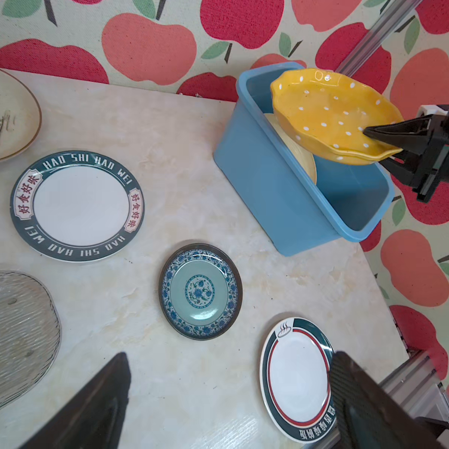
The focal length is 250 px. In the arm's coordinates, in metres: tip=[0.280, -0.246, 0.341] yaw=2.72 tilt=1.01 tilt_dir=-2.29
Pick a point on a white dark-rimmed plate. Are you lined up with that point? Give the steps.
White dark-rimmed plate: at (298, 353)
Going straight down, the gripper lands at: (130, 362)
Offset right in the image: about 0.299 m
Offset up in the image: about 0.012 m
Image right, in the arm's axes = (cos(yaw), sin(yaw)) = (cos(2.72), sin(2.72)) = (-0.912, 0.409)
Image up, in the arm's axes = (-sin(yaw), cos(yaw)) = (-0.409, -0.912)
Move = offset right * image right + offset up * image up = 0.299 * (-0.912, 0.409) + 0.012 * (-0.409, -0.912) = (-0.278, 0.111) m
Goal = tip + move = (0.280, -0.246) + (-0.278, 0.111) = (0.002, -0.135) m
Distance to move = sqrt((-0.278)^2 + 0.111^2) = 0.299 m
Lined up (within 0.02 m)? 0.299 >= 0.02, so no
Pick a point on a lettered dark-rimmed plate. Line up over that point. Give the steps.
Lettered dark-rimmed plate: at (76, 198)
Going straight down, the gripper lands at: (130, 362)
Offset right in the image: about -0.121 m
Offset up in the image: about 0.221 m
Image right, in the arm's axes = (cos(yaw), sin(yaw)) = (cos(2.72), sin(2.72)) = (-0.912, 0.409)
Image up, in the arm's axes = (-sin(yaw), cos(yaw)) = (-0.409, -0.912)
Move = offset right * image right + offset up * image up = -0.121 * (-0.912, 0.409) + 0.221 * (-0.409, -0.912) = (0.020, -0.251) m
Goal = tip + move = (0.280, -0.246) + (0.020, -0.251) = (0.300, -0.497) m
Distance to move = sqrt(0.020^2 + (-0.251)^2) = 0.252 m
Lined up to begin with (within 0.02 m)? 0.252 >= 0.02, so no
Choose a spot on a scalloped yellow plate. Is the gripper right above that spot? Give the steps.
Scalloped yellow plate: at (325, 105)
Going straight down, the gripper lands at: (130, 362)
Offset right in the image: about 0.205 m
Offset up in the image: about 0.328 m
Image right, in the arm's axes = (cos(yaw), sin(yaw)) = (cos(2.72), sin(2.72)) = (-0.912, 0.409)
Image up, in the arm's axes = (-sin(yaw), cos(yaw)) = (-0.409, -0.912)
Move = offset right * image right + offset up * image up = 0.205 * (-0.912, 0.409) + 0.328 * (-0.409, -0.912) = (-0.321, -0.215) m
Goal = tip + move = (0.280, -0.246) + (-0.321, -0.215) = (-0.041, -0.461) m
Distance to move = sqrt((-0.321)^2 + (-0.215)^2) = 0.386 m
Lined up (within 0.02 m)? 0.386 >= 0.02, so no
